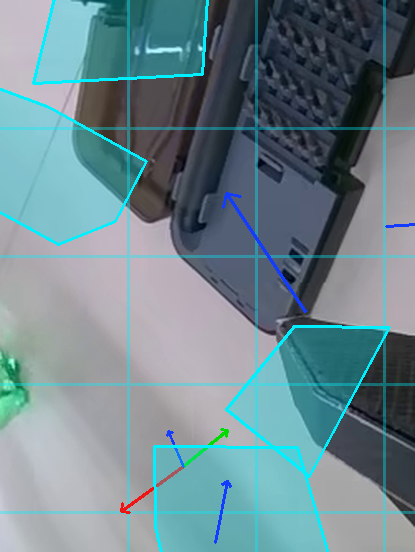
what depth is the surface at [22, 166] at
45.5 cm

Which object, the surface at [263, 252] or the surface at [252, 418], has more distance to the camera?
the surface at [252, 418]

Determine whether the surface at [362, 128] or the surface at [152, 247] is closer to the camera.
the surface at [362, 128]

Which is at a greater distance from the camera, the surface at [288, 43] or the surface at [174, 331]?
the surface at [174, 331]

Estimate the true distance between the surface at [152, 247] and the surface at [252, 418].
10.5 cm

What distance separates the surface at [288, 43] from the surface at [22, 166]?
27.2 cm

